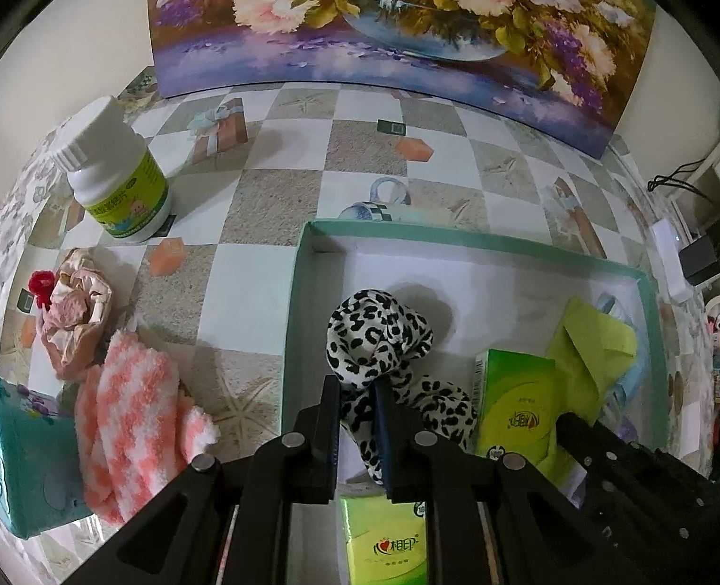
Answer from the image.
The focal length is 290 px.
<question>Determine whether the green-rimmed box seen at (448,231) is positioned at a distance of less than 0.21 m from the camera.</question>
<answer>yep</answer>
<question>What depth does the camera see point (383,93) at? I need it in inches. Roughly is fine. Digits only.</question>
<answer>10</answer>
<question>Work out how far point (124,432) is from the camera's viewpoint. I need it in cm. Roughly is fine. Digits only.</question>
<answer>9</answer>
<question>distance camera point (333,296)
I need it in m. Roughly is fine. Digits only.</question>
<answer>0.16</answer>
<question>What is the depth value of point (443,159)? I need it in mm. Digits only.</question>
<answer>214</answer>
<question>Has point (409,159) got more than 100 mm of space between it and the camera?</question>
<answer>yep</answer>
